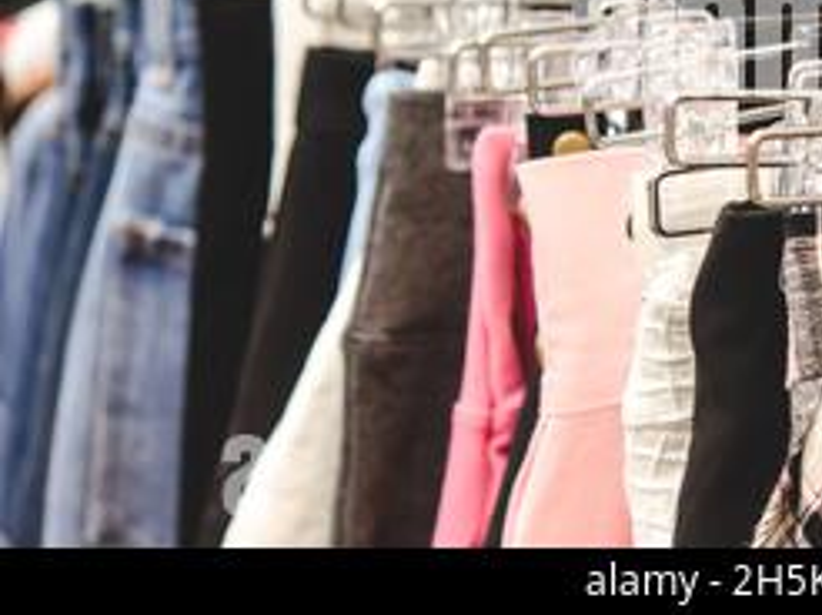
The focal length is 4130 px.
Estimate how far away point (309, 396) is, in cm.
225.8
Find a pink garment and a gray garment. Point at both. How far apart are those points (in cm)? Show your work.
Pink garment: pixel (489, 349), depth: about 214.6 cm
Gray garment: pixel (405, 335), depth: about 221.5 cm
Offset in the image plane: about 4.9 cm
Depth offset = 221.5 - 214.6 = 6.9 cm
Distance = sqrt(offset in the image plane^2 + depth offset^2) = sqrt(4.9^2 + 6.9^2) = 8.5 cm
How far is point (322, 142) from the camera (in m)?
2.31
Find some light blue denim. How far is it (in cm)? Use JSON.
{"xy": [138, 299], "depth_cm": 249.3}
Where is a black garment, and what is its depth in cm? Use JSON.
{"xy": [225, 225], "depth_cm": 248.5}
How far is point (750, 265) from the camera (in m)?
1.88
